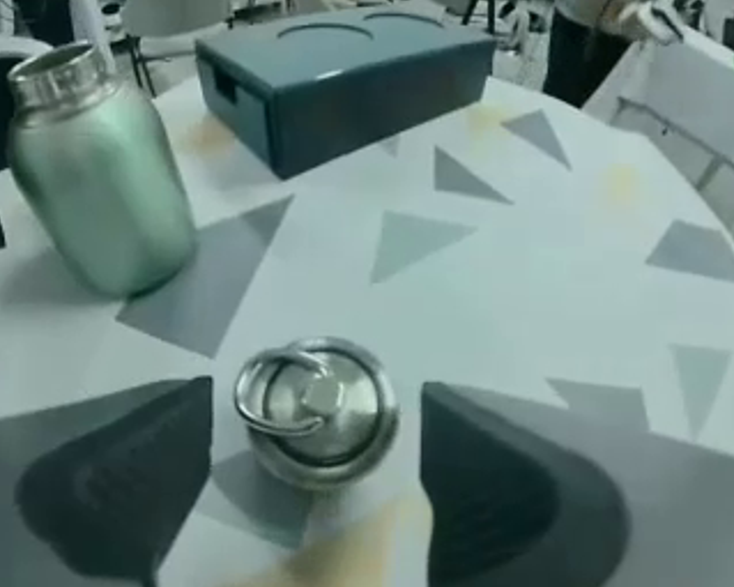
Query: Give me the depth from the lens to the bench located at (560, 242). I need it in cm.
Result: 21.3 centimeters
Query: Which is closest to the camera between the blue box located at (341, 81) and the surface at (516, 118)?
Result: the blue box located at (341, 81)
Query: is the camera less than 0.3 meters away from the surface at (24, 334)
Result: yes
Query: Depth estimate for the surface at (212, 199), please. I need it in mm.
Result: 210 millimeters
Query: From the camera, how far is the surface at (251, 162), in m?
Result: 0.235 meters
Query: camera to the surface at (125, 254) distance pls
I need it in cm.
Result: 14.0 centimeters
